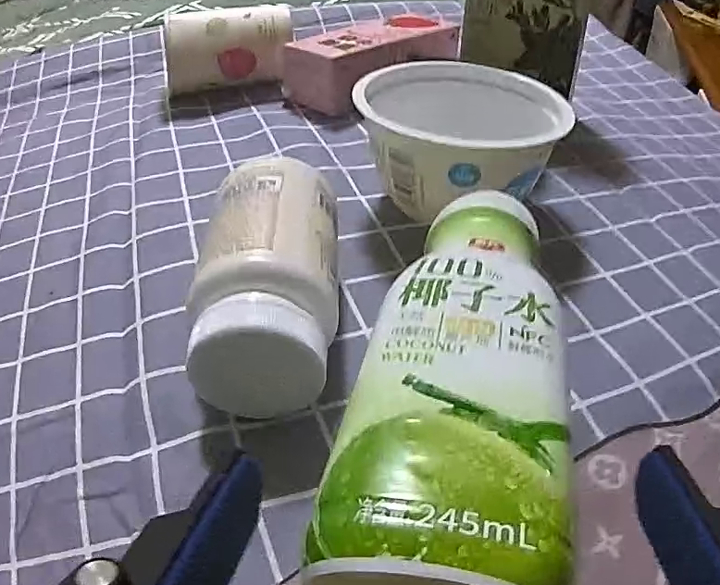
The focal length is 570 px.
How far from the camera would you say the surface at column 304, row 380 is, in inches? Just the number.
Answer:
6.3
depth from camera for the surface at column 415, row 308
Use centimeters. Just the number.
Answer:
13.4
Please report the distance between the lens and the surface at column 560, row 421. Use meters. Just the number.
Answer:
0.110
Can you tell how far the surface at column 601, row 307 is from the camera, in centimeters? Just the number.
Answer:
21.2
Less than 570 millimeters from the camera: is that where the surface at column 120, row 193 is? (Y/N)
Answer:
Y
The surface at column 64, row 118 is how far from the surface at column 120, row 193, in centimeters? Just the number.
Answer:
13.9
